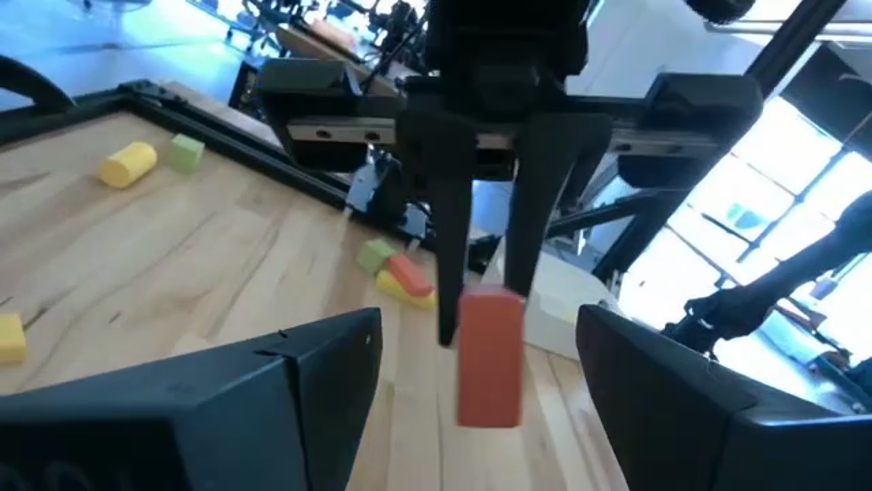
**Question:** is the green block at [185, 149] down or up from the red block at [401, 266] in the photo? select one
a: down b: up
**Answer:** b

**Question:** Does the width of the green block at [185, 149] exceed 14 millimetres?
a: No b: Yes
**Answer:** b

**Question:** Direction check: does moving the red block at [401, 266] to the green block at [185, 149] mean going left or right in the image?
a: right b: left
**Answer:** b

